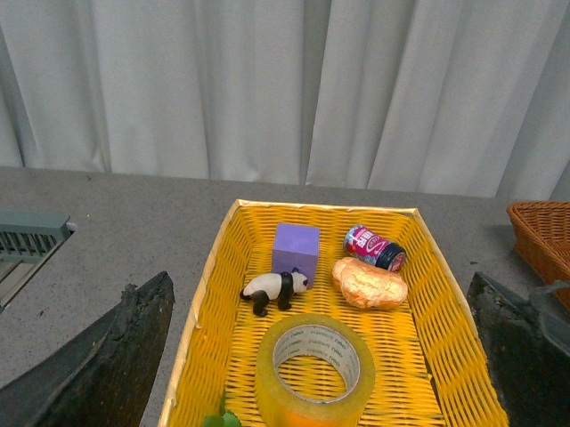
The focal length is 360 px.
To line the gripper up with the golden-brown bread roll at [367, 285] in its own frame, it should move 9 cm right and 21 cm down.
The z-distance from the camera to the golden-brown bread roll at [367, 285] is 42 cm.
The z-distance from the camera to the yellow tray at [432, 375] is 38 cm.
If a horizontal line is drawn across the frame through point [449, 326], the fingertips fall above it.
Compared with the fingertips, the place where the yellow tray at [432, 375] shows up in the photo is lower.
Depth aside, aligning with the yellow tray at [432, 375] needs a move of 15 cm right and 27 cm down.
